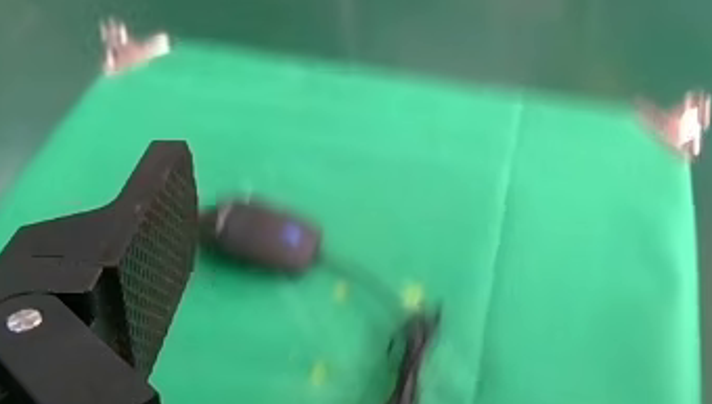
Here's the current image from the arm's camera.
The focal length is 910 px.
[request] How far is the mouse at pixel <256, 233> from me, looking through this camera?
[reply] 67.7 centimetres from the camera.
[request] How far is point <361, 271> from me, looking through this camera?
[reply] 68.1 centimetres from the camera.
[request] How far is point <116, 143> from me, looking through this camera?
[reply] 77.4 centimetres from the camera.
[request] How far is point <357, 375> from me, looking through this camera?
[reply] 62.3 centimetres from the camera.
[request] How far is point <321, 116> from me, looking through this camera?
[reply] 79.0 centimetres from the camera.
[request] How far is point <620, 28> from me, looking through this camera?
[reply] 193.1 centimetres from the camera.
